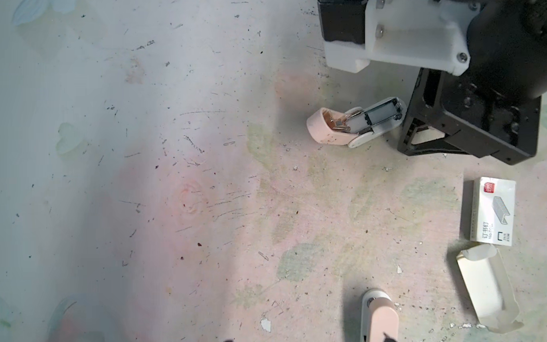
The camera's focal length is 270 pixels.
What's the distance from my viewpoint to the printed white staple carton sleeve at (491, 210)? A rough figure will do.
Depth: 213 millimeters.
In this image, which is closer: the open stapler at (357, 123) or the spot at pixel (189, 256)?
That's the open stapler at (357, 123).
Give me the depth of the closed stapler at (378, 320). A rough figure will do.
That's 205 millimeters.
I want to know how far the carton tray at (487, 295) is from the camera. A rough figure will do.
It's 206 millimeters away.
